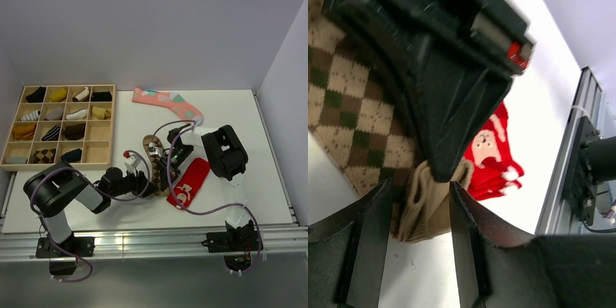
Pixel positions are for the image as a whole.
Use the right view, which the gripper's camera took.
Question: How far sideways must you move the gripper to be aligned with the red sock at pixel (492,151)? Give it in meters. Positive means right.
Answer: +0.065

